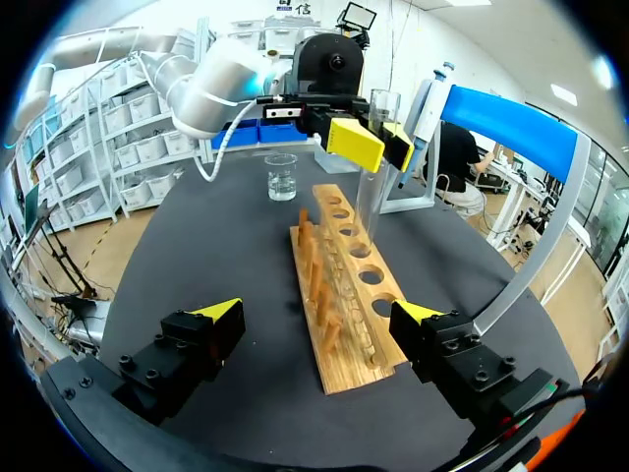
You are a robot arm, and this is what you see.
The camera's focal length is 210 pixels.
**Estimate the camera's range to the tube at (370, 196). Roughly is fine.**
0.15 meters

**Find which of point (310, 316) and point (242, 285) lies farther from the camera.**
point (242, 285)

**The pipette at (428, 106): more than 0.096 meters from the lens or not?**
yes

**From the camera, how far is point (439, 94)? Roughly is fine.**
0.22 meters

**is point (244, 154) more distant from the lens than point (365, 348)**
yes

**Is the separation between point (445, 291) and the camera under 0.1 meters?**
no

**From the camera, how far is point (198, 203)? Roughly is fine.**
0.40 meters

